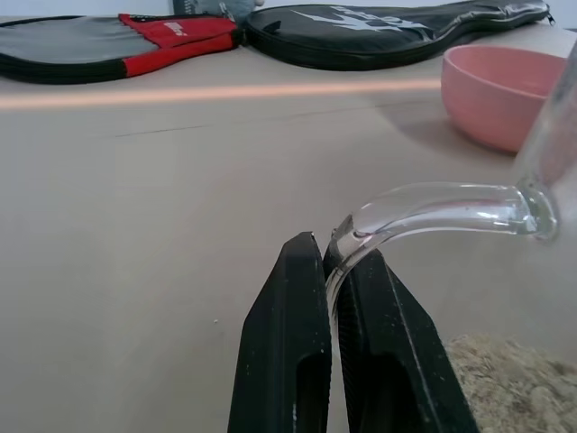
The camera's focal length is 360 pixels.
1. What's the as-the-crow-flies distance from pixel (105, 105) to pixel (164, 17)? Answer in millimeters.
216 mm
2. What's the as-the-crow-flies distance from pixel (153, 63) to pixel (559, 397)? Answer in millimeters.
395 mm
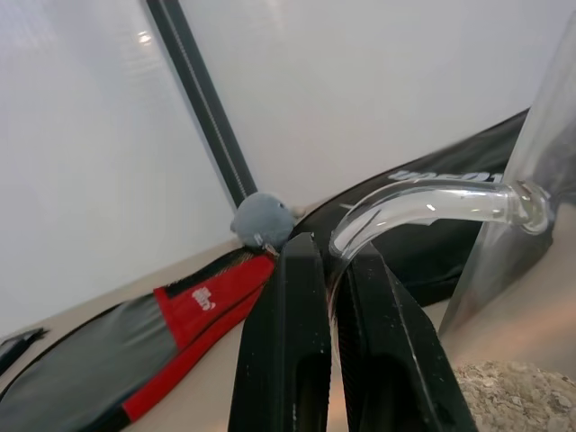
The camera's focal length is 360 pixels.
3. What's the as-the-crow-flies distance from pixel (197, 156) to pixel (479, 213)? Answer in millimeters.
667 mm
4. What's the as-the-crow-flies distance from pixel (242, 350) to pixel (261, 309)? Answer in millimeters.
8 mm
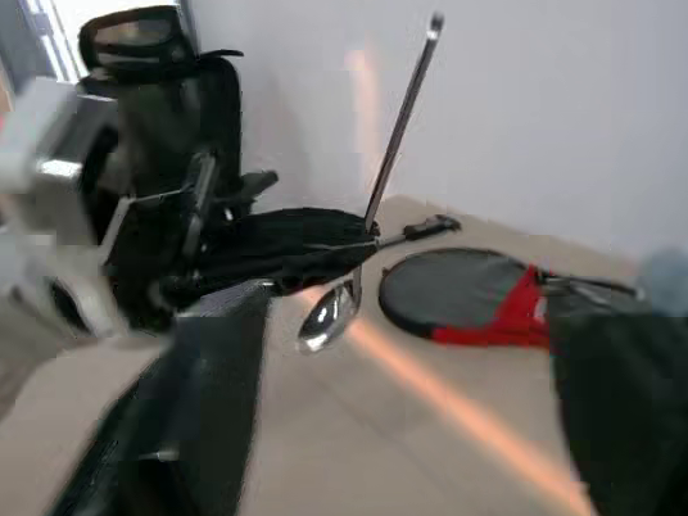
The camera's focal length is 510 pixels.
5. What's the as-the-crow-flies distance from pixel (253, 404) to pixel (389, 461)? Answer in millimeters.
351 mm
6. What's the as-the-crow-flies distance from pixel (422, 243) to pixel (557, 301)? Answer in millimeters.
651 mm
